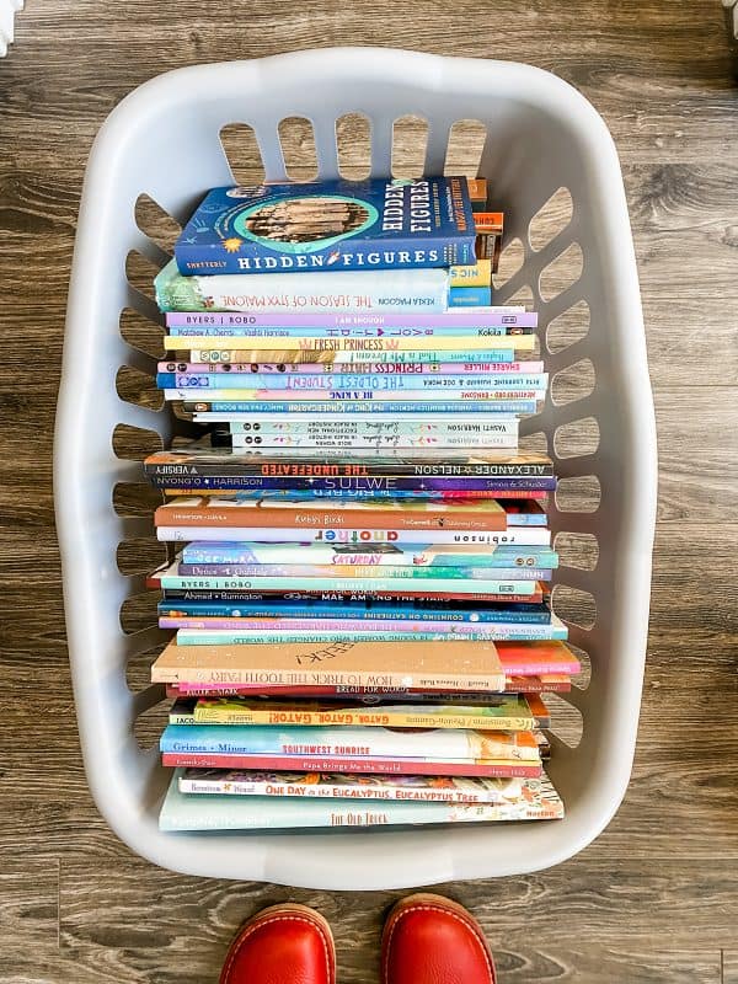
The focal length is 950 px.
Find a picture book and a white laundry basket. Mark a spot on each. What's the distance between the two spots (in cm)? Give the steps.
Picture book: pixel (343, 465), depth ~ 67.6 cm
White laundry basket: pixel (620, 411), depth ~ 64.7 cm
Difference in the image plane ~ 19.2 cm
Depth difference = 67.6 - 64.7 = 2.9 cm
Straight-line distance = sqrt(difference in the image plane**2 + depth difference**2) = sqrt(19.2**2 + 2.9**2) = 19.4 cm
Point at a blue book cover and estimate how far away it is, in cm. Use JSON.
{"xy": [343, 809], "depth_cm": 69.6}
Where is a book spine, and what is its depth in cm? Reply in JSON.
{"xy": [345, 482], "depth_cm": 67.9}
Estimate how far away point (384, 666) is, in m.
0.680
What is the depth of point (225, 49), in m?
0.879
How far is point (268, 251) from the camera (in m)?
0.672
